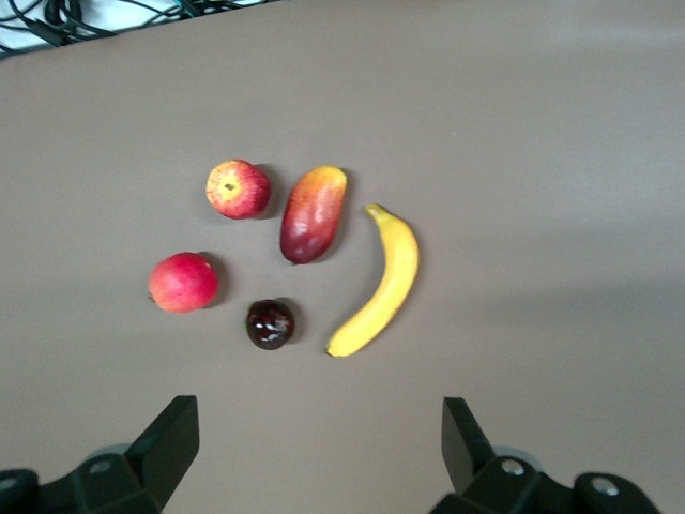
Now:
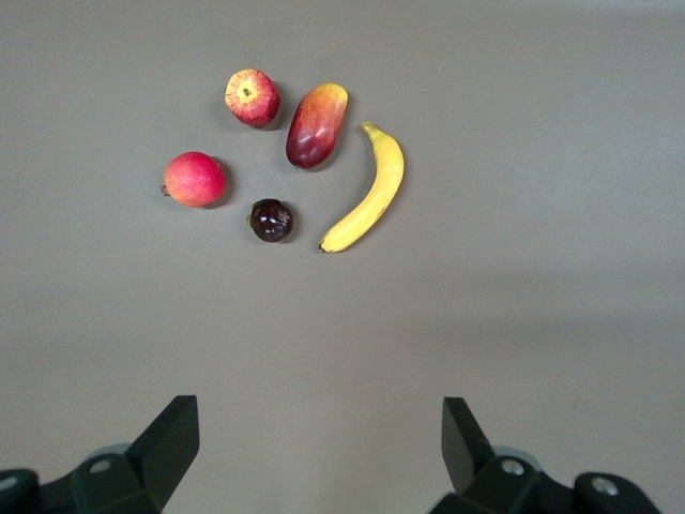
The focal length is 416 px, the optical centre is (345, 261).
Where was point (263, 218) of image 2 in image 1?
[259, 326]
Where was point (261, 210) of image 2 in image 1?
[256, 317]
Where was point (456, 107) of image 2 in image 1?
[477, 178]
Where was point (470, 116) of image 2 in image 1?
[495, 187]
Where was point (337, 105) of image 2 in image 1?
[333, 192]
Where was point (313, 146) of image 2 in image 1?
[309, 238]
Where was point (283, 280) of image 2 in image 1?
[289, 385]
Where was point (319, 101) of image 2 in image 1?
[311, 190]
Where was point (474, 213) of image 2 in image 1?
[509, 302]
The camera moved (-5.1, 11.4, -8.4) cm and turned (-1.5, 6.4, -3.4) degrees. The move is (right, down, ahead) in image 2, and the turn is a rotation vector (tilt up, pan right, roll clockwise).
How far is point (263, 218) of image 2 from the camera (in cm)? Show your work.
Match in image 1: (259, 326)
Lens distortion: small
Without the rotation = (259, 326) rotated by (1.5, -6.4, 3.4) degrees = (206, 310)
Disparity in y = 310 - 218 = 92 px
Pixels from centre = 310 - 261 = 49 px
Depth = (focal length * move down - pixels from centre * move ahead) / disparity = (416 * 11.4 - 49 * (-8.4)) / 92 = (4742.4 - (-411.6)) / 92 = 5154 / 92 = 56.0 cm
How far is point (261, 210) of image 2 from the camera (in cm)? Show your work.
Match in image 1: (256, 317)
Lens distortion: small
Without the rotation = (256, 317) rotated by (1.5, -6.4, 3.4) degrees = (203, 301)
Disparity in y = 301 - 210 = 91 px
Pixels from centre = 301 - 261 = 40 px
Depth = (focal length * move down - pixels from centre * move ahead) / disparity = (416 * 11.4 - 40 * (-8.4)) / 91 = (4742.4 - (-336)) / 91 = 5078.4 / 91 = 55.8 cm
